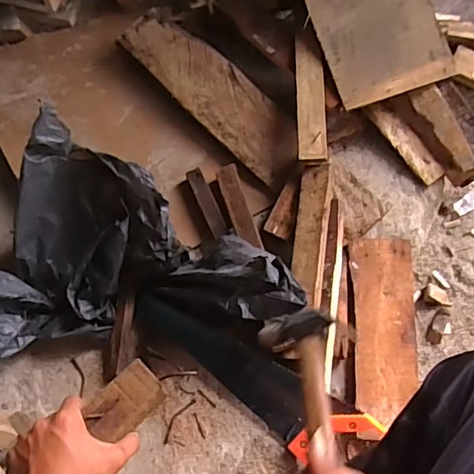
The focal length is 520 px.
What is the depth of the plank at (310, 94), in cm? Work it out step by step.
Opposite edges: (308, 27), (313, 163)
Physical size ≈ 22.1 cm
Size in the image = √((313 − 308)² + (163 − 27)²) = 136 px
Depth = focal length × physical size ÷ size in the image = 520 × 22.1 ÷ 136 = 84.5 cm
